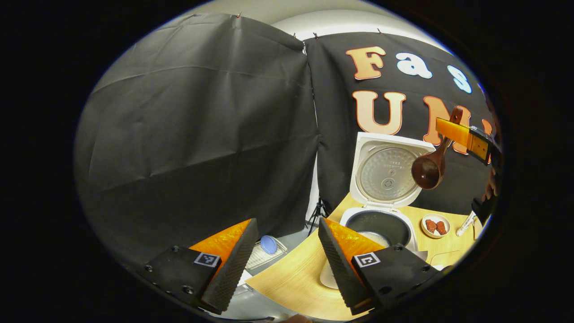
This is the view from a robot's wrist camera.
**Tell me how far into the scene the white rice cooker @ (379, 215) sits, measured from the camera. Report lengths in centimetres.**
36.1 cm

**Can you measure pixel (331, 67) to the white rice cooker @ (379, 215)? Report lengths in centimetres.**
109.0 cm

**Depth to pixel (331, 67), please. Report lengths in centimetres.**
80.0 cm

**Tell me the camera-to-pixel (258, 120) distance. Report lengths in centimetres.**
59.8 cm

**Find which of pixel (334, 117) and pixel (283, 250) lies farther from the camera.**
pixel (283, 250)

